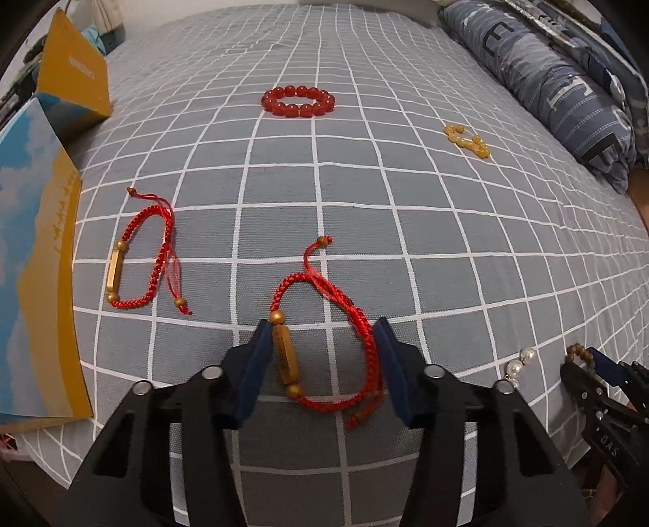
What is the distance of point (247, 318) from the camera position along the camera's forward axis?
121mm

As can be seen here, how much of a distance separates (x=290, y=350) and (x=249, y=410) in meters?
0.043

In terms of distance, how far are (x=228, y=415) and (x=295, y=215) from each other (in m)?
0.116

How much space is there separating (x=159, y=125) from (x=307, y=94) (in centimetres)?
16.9

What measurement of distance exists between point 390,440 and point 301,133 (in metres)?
0.221

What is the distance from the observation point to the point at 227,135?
0.184 metres

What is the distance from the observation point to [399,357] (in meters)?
0.086

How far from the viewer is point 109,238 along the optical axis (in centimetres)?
13.2

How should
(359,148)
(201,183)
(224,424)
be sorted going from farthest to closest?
1. (359,148)
2. (201,183)
3. (224,424)

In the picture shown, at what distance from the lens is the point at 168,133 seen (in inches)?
7.35

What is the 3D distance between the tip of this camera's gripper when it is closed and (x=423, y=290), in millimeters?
62

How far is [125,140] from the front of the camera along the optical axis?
182 mm

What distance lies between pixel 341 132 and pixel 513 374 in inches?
8.83

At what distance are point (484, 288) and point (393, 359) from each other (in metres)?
0.097

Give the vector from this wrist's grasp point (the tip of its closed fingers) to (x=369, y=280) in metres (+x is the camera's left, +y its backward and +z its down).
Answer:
(-0.026, -0.004, -0.027)

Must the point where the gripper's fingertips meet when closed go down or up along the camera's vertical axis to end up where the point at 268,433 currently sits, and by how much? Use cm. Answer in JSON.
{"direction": "down", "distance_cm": 4.3}

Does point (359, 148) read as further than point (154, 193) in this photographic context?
Yes

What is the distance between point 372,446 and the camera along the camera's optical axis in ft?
0.306

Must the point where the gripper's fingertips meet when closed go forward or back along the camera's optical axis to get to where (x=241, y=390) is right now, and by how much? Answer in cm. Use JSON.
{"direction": "back", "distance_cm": 6.1}

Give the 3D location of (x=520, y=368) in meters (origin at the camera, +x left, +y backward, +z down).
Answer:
(-0.123, -0.109, 0.064)

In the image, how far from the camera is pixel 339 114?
0.213m

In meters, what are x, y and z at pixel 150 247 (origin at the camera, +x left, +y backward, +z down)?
(0.111, -0.133, -0.012)

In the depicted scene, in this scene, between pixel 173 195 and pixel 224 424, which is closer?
pixel 224 424

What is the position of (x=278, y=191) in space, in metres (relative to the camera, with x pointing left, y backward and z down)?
(0.028, -0.156, -0.048)

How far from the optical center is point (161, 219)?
0.463 ft

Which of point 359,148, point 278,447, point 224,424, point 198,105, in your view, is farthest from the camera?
point 198,105

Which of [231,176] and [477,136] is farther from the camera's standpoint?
[477,136]
